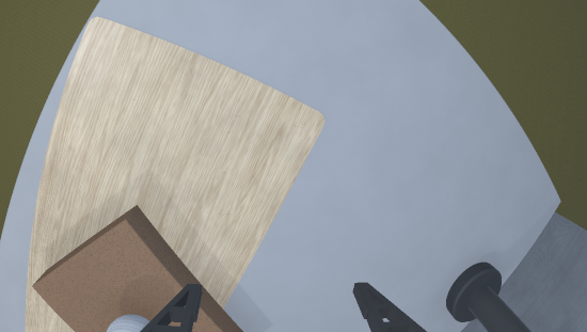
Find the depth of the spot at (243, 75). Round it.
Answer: 11 in
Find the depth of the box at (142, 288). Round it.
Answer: 10 in
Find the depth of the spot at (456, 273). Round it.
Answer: 15 in
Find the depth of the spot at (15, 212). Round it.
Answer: 10 in
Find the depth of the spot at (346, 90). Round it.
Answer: 11 in
